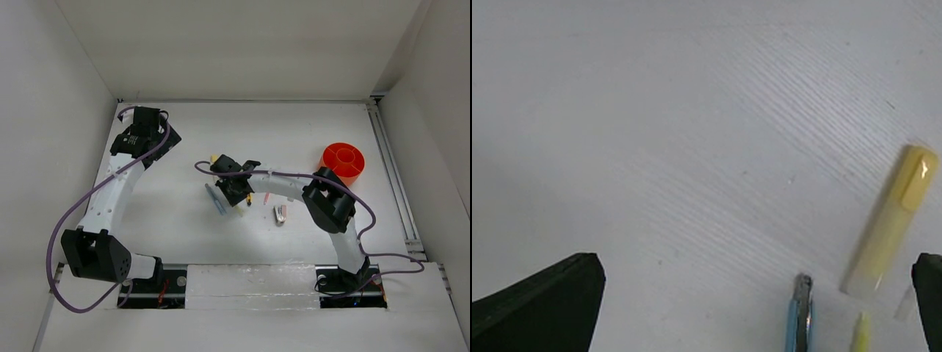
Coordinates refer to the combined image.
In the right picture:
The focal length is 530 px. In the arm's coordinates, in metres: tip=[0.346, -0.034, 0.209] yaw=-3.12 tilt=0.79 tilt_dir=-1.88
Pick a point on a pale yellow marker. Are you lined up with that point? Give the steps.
Pale yellow marker: pixel (888, 218)
Going straight down, the gripper lands at: (674, 187)
Gap right in the picture ≈ 0.148 m
Gap up in the picture ≈ -0.028 m
Picture right, in the arm's axes = (cos(yaw), sin(yaw)) = (cos(-3.12), sin(-3.12)) = (-1.000, -0.022)
Picture up, in the arm's axes = (-sin(yaw), cos(yaw)) = (0.022, -1.000)
Move = gap right × picture right + gap up × picture up = 0.148 × (-1.000, -0.022) + (-0.028) × (0.022, -1.000) = (-0.149, 0.025) m
Target = tip + move = (0.346, -0.034) + (-0.149, 0.025) = (0.197, -0.009) m
Length of the move = √((-0.149)² + 0.025²) = 0.151 m
Lined up (within 0.02 m)? 0.151 ≥ 0.02, so no
